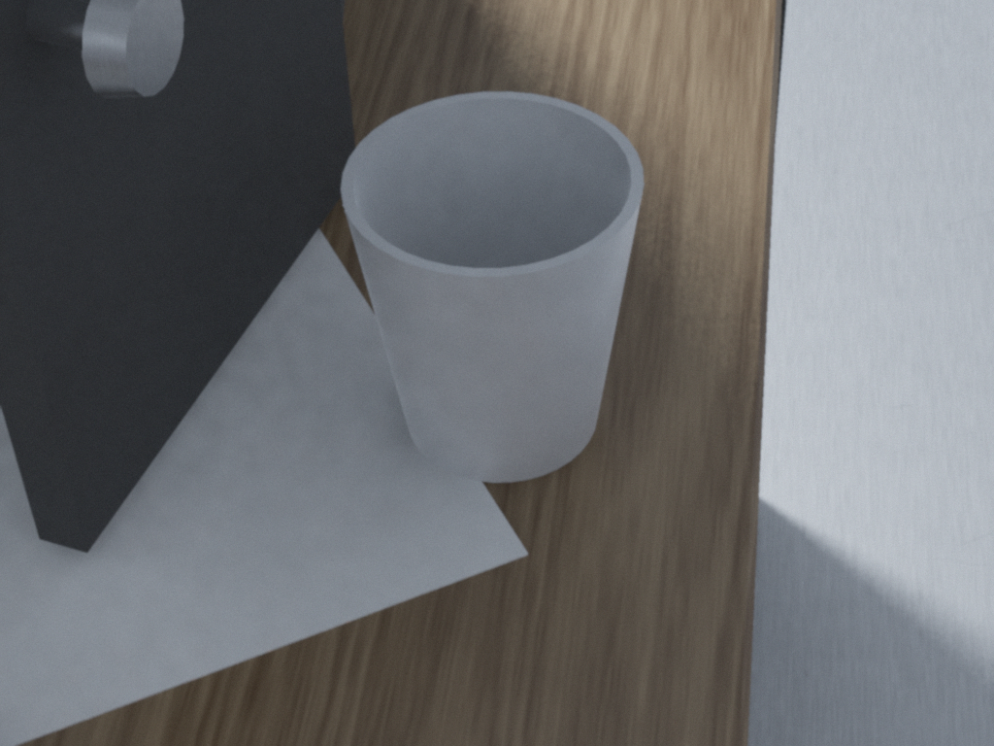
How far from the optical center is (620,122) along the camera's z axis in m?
0.62

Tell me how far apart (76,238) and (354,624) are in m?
0.11

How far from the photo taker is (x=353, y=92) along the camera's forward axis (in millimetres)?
634

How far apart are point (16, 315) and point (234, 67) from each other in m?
0.10

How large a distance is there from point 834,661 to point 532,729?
2.984ft

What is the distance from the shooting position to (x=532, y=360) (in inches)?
18.31

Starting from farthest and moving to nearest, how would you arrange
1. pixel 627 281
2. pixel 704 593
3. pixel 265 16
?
pixel 627 281, pixel 265 16, pixel 704 593

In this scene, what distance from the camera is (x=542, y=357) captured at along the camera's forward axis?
46.5 centimetres

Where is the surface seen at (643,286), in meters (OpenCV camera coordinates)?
(0.042, -0.025, 0.558)

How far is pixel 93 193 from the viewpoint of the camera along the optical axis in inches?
17.60

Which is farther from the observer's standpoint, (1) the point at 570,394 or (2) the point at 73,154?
(1) the point at 570,394

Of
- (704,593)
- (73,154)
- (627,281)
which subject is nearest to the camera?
(73,154)

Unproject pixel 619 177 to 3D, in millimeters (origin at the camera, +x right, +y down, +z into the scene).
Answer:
(30, -48, 477)

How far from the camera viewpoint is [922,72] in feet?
6.00

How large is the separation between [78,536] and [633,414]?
149 millimetres

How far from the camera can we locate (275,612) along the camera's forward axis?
1.549 feet

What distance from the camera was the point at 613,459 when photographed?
507 millimetres

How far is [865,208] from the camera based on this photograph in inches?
66.14

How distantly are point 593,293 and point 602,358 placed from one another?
32 mm

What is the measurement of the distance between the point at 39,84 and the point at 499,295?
0.369 feet

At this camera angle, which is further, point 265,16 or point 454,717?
point 265,16

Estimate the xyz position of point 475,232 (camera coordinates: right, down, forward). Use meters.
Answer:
(-0.006, -0.037, 0.513)
